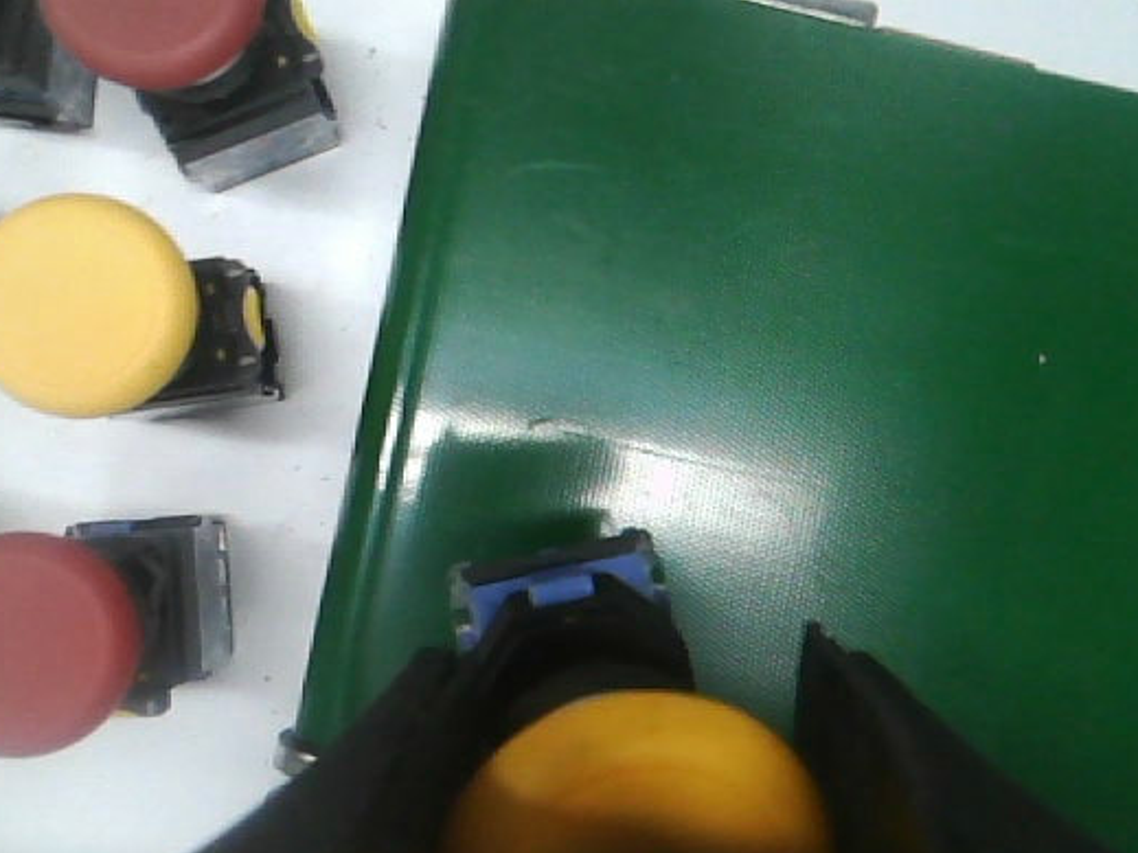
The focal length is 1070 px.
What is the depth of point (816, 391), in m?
0.202
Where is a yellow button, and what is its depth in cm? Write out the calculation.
Pixel: (77, 292)
Edges: (80, 196), (80, 415)
Size in the image = 415 - 196 = 219 px
True size ≈ 3.7 cm
Distance = focal length * true size / size in the image = 1070 * 3.7 / 219 = 18.1 cm
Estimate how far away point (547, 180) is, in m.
0.197
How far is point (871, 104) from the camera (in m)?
0.203
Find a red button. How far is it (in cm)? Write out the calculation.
Pixel: (38, 634)
Edges: (38, 536), (38, 753)
Size in the image = 753 - 536 = 217 px
True size ≈ 3.7 cm
Distance = focal length * true size / size in the image = 1070 * 3.7 / 217 = 18.2 cm
